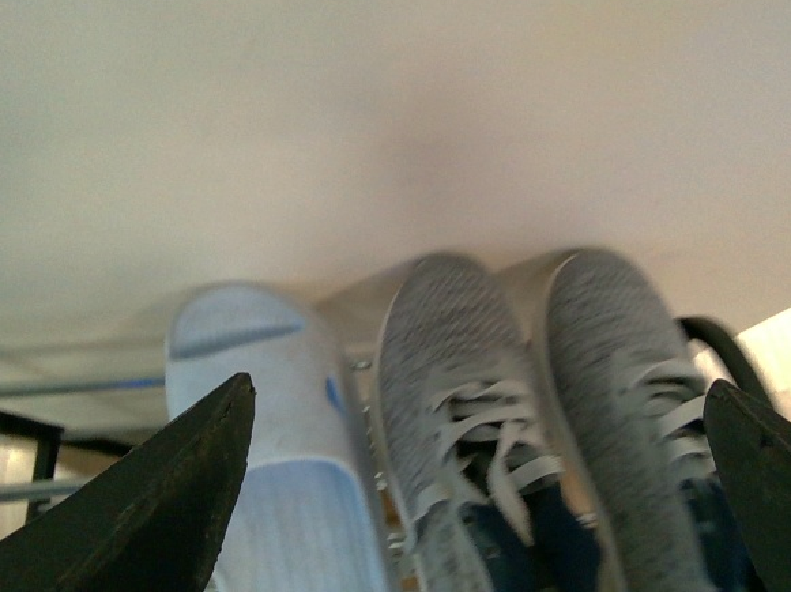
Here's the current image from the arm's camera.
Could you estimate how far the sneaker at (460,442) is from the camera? Looking through the camera, the sneaker at (460,442) is about 23.9 centimeters away.
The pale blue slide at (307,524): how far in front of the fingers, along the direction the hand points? The axial distance from the jaws to the pale blue slide at (307,524) is 9.7 centimeters.
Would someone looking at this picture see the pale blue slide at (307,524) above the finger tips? No.
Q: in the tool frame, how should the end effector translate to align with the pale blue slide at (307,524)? Depth aside, aligning with the pale blue slide at (307,524) needs a move of 7.4 centimeters left and 17.9 centimeters down.
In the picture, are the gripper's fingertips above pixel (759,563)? Yes.
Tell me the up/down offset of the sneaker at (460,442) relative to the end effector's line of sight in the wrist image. Viewed through the wrist-mounted camera, the sneaker at (460,442) is displaced vertically from the gripper's boresight by 11.5 centimeters down.
